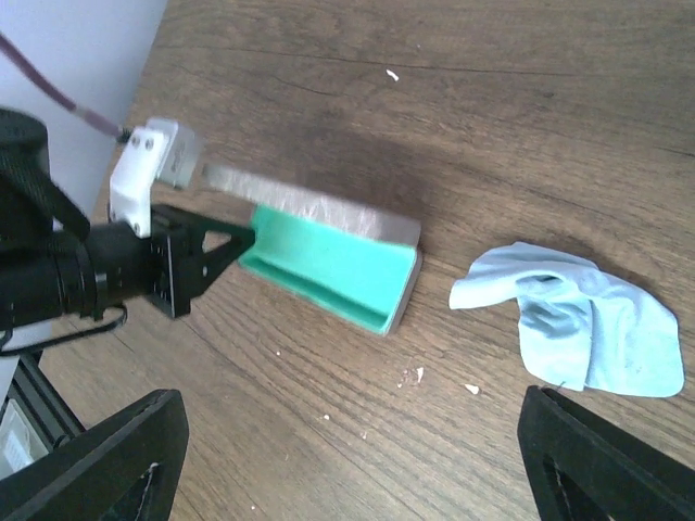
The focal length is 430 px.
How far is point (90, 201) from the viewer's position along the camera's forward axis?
61.6cm

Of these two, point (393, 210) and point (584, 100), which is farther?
point (393, 210)

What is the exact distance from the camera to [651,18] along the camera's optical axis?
248 mm

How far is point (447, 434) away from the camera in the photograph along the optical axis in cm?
27.5

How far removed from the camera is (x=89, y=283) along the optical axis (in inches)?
10.12

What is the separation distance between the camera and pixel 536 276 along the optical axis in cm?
23.0

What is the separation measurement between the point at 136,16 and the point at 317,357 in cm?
54.9

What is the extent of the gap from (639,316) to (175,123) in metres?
0.30

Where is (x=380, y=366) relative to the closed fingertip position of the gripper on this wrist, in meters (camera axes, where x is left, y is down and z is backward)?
(-0.024, 0.043, -0.213)

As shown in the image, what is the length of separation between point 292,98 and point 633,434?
14.28 inches

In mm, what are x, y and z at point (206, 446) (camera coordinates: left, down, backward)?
(128, 172, -388)

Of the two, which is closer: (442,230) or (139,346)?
(442,230)

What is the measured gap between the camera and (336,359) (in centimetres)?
32.9

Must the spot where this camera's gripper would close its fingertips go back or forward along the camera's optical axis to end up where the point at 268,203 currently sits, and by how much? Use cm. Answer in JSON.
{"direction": "forward", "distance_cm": 16.7}

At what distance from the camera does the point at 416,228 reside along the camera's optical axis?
273 mm

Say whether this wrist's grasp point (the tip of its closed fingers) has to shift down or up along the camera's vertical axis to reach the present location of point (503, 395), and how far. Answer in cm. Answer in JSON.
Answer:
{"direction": "down", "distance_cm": 4.9}

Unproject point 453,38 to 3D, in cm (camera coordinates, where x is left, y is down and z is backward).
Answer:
(-8.1, -16.7, -31.6)

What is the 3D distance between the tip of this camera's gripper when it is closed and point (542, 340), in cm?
18.2

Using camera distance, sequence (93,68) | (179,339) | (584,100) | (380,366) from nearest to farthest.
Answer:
1. (584,100)
2. (380,366)
3. (179,339)
4. (93,68)

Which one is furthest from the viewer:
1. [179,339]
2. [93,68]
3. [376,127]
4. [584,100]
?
[93,68]

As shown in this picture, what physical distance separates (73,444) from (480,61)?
324 mm

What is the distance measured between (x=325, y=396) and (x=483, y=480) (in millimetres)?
126

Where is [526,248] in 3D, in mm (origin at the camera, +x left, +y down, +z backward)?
(-110, -8, -258)

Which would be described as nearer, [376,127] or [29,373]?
[376,127]

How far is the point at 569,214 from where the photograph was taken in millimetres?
256

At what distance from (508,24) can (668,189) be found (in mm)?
156

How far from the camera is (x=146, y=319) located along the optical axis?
46.5 cm
